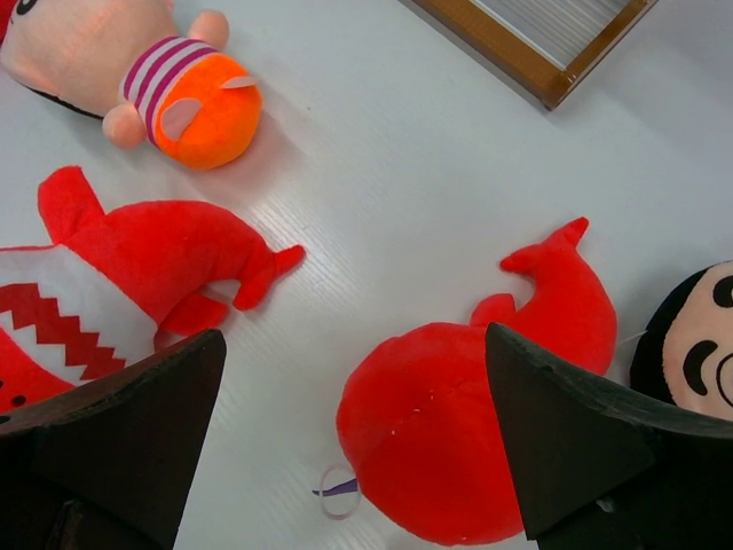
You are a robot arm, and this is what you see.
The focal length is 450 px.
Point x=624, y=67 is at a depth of 14.2 inches.
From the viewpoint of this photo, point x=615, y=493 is 2.8 inches away.
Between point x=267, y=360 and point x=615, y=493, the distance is 10.9 inches.
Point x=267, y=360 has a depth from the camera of 12.7 inches.
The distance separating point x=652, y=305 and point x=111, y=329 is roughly 14.0 inches.
